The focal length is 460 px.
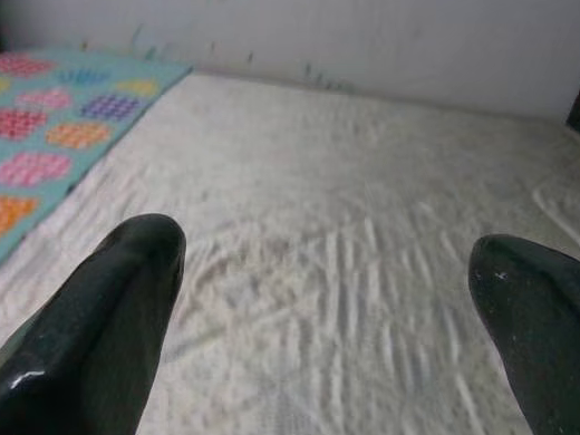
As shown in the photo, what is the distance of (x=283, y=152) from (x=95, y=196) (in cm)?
40.2

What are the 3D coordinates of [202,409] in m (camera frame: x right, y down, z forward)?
(-0.088, 0.194, 0.460)

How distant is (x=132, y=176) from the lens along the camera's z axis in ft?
2.765

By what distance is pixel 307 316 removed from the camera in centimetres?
58.6

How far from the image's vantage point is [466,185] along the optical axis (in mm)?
970

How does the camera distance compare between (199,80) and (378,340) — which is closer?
(378,340)

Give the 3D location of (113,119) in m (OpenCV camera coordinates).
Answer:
(-0.400, -0.221, 1.041)

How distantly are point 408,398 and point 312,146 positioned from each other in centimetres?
66.2

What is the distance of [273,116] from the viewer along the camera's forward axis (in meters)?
1.180

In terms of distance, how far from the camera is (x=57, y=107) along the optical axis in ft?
3.460

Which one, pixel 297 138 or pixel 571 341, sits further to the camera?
pixel 297 138

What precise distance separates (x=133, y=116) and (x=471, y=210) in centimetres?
77.2

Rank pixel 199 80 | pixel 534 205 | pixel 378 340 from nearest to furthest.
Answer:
pixel 378 340 → pixel 534 205 → pixel 199 80

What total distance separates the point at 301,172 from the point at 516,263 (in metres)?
0.851

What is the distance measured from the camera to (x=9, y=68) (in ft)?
3.954

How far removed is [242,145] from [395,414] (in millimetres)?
675

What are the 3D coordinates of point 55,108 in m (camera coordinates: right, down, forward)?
(-0.534, -0.248, 1.047)

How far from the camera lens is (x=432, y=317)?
60.9 cm

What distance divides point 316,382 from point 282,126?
2.446 feet

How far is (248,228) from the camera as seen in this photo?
0.741 m

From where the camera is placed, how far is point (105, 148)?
920 mm

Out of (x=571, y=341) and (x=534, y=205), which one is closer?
(x=571, y=341)

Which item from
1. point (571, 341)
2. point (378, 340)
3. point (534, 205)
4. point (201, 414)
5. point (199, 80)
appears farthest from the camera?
point (199, 80)
